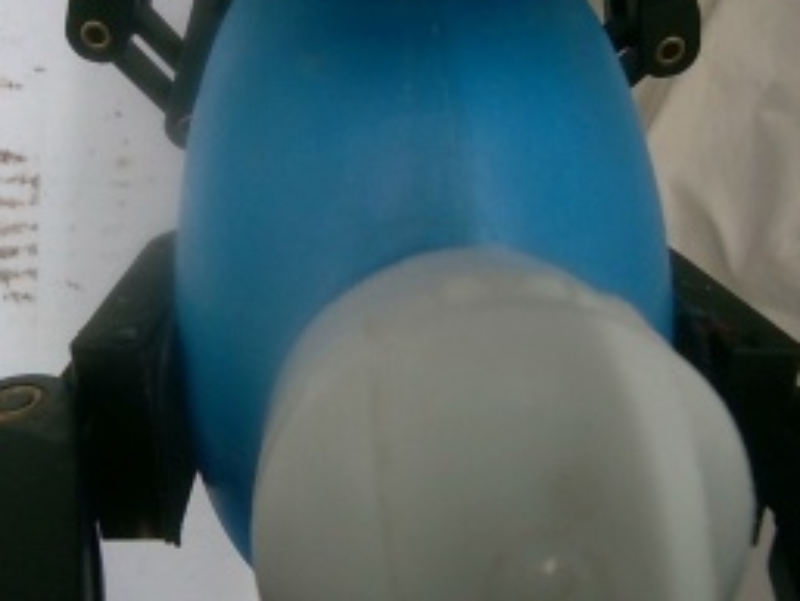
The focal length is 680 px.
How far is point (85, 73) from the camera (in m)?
0.317
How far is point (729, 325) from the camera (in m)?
0.078
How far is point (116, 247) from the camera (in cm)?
32.5
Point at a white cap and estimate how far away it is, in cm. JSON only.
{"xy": [502, 462], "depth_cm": 5.0}
